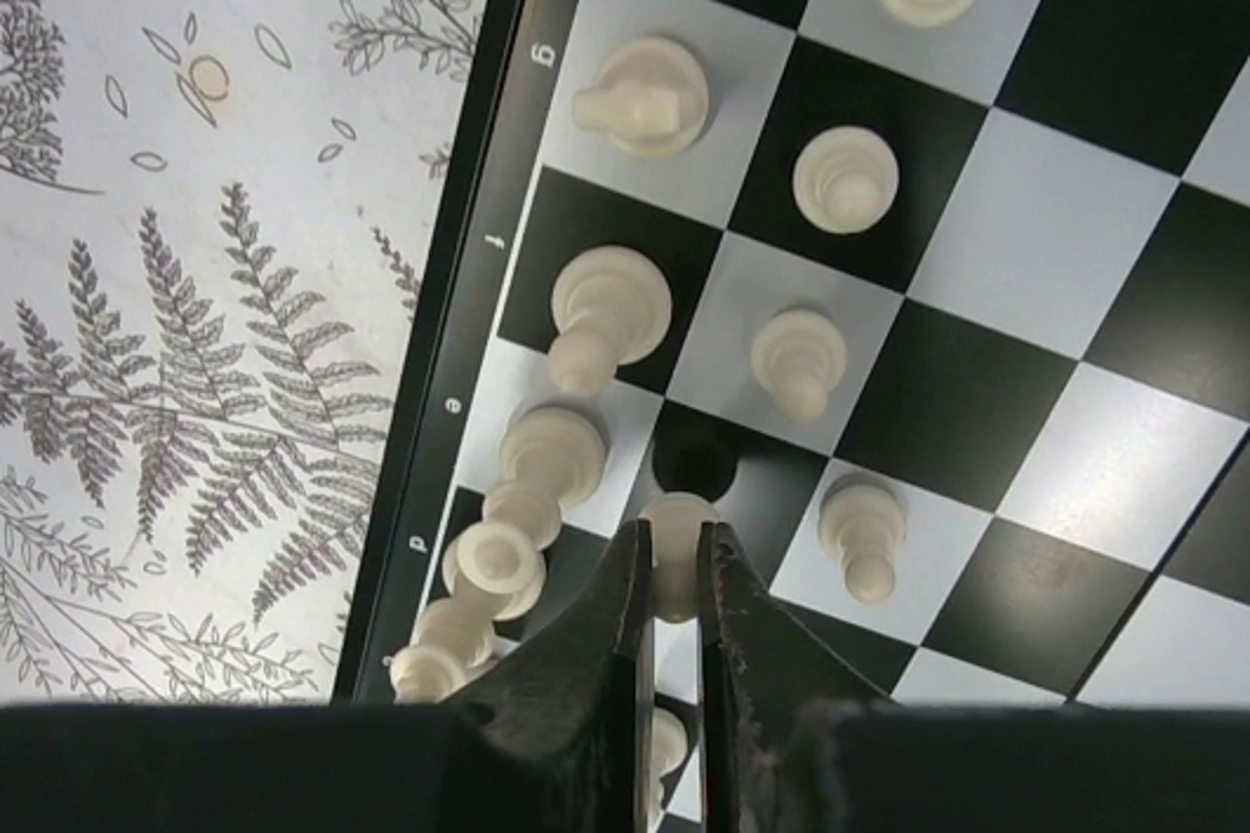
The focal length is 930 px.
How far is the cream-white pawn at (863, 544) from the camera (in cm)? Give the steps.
Actual size ≈ 1.4 cm
Edge pixels: (822, 544), (900, 544)
Size in pixels = 900 - 822 = 78 px
Depth = focal length * actual size / size in pixels = 930 * 1.4 / 78 = 16.7 cm
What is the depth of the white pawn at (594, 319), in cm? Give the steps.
Actual size ≈ 1.9 cm
Edge pixels: (553, 318), (668, 323)
Size in pixels = sqrt((668 - 553)^2 + (323 - 318)^2) = 115 px
Depth = focal length * actual size / size in pixels = 930 * 1.9 / 115 = 15.4 cm
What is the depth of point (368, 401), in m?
0.190
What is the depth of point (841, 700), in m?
0.080
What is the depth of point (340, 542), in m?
0.205
